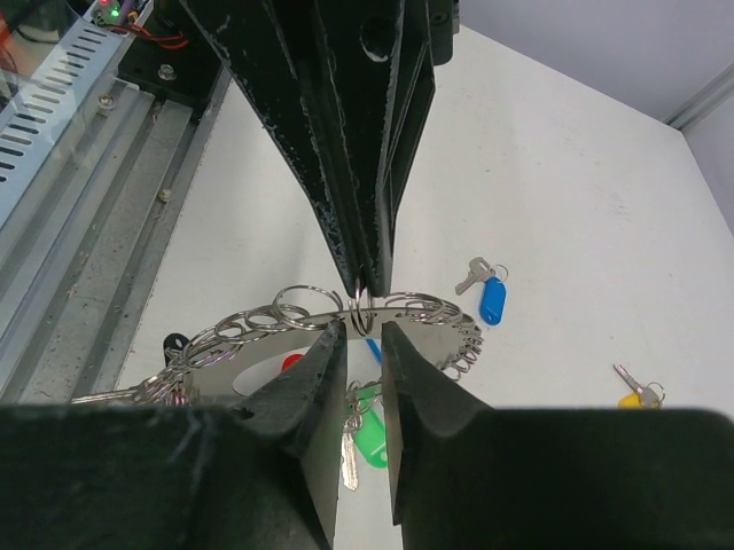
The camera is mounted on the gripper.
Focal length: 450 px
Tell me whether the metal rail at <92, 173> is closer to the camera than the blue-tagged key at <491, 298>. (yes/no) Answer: yes
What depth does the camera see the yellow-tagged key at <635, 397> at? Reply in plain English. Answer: The image puts the yellow-tagged key at <635, 397> at a depth of 39.5 cm.
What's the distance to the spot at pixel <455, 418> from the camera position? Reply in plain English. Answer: The image puts the spot at pixel <455, 418> at a depth of 7.2 cm.
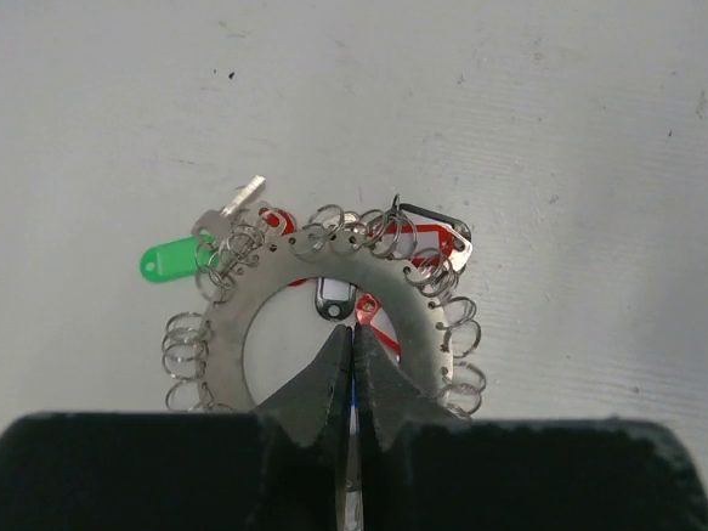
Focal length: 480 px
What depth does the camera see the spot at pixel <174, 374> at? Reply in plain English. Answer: The image puts the spot at pixel <174, 374> at a depth of 26.3 cm.
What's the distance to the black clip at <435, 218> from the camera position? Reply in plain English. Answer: The image puts the black clip at <435, 218> at a depth of 26.5 cm.
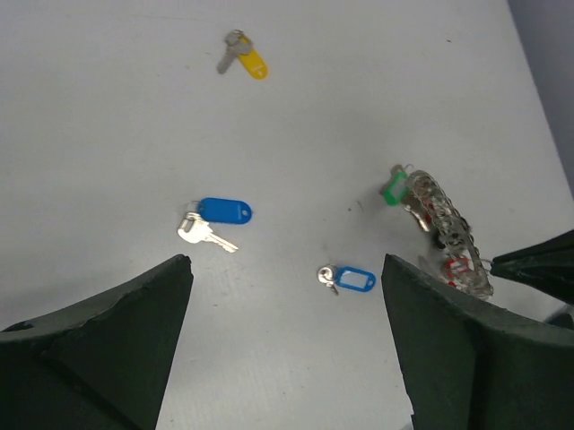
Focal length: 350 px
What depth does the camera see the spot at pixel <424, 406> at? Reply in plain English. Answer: The image puts the spot at pixel <424, 406> at a depth of 10.2 cm.
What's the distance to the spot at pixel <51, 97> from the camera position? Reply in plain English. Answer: The image puts the spot at pixel <51, 97> at a depth of 26.1 cm.
